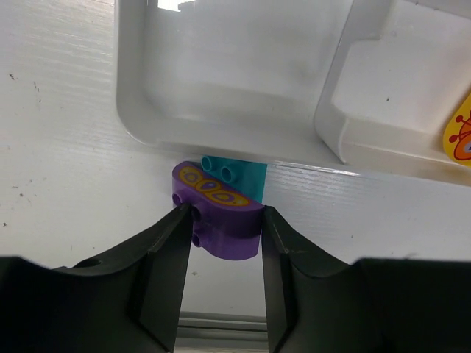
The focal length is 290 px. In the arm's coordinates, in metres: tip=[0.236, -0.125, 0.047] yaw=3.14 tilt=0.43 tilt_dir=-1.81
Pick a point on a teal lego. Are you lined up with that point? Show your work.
Teal lego: pixel (239, 173)
Spot straight below the gripper: (223, 211)
Offset right in the picture ~ 0.009 m
Offset up in the picture ~ 0.017 m
Picture right, in the arm's axes = (cos(yaw), sin(yaw)) = (cos(3.14), sin(3.14)) = (-1.000, 0.002)
Picture up, in the arm's axes = (-sin(yaw), cos(yaw)) = (-0.002, -1.000)
Move = offset right * picture right + offset up * picture up = 0.009 * (-1.000, 0.002) + 0.017 * (-0.002, -1.000) = (-0.009, -0.017) m
Target = tip + move = (0.236, -0.125) + (-0.009, -0.017) = (0.227, -0.142) m
Length of the move = sqrt((-0.009)**2 + (-0.017)**2) = 0.019 m
Lined up (within 0.02 m)? 0.019 < 0.02, so yes
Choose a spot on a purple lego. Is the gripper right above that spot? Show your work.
Purple lego: pixel (218, 213)
Spot straight below the gripper: (223, 211)
Offset right in the picture ~ -0.003 m
Offset up in the picture ~ 0.006 m
Picture right, in the arm's axes = (cos(yaw), sin(yaw)) = (cos(3.14), sin(3.14)) = (-1.000, 0.002)
Picture up, in the arm's axes = (-sin(yaw), cos(yaw)) = (-0.002, -1.000)
Move = offset right * picture right + offset up * picture up = -0.003 * (-1.000, 0.002) + 0.006 * (-0.002, -1.000) = (0.003, -0.006) m
Target = tip + move = (0.236, -0.125) + (0.003, -0.006) = (0.239, -0.131) m
Length of the move = sqrt(0.003**2 + (-0.006)**2) = 0.007 m
Lined up (within 0.02 m)? 0.007 < 0.02, so yes
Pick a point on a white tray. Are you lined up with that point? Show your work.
White tray: pixel (148, 135)
Spot straight below the gripper: (223, 211)
Offset right in the picture ~ -0.032 m
Offset up in the picture ~ 0.042 m
Picture right, in the arm's axes = (cos(yaw), sin(yaw)) = (cos(3.14), sin(3.14)) = (-1.000, 0.002)
Picture up, in the arm's axes = (-sin(yaw), cos(yaw)) = (-0.002, -1.000)
Move = offset right * picture right + offset up * picture up = -0.032 * (-1.000, 0.002) + 0.042 * (-0.002, -1.000) = (0.032, -0.042) m
Target = tip + move = (0.236, -0.125) + (0.032, -0.042) = (0.268, -0.167) m
Length of the move = sqrt(0.032**2 + (-0.042)**2) = 0.053 m
Lined up (within 0.02 m)? 0.053 >= 0.02, so no
